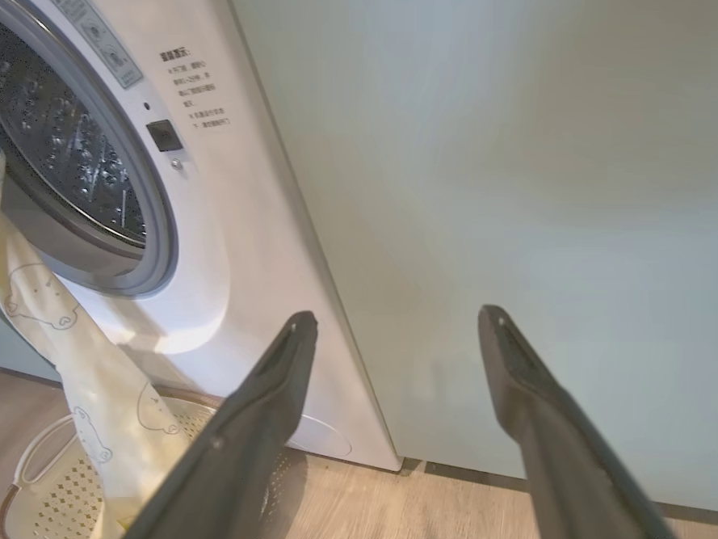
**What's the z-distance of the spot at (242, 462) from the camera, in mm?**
69 mm

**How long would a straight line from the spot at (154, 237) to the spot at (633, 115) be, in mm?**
393 mm

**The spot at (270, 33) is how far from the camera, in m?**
0.210 m

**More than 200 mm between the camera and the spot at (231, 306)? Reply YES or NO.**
YES

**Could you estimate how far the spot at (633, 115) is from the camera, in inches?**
6.7 in

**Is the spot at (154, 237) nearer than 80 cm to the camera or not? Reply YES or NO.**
YES

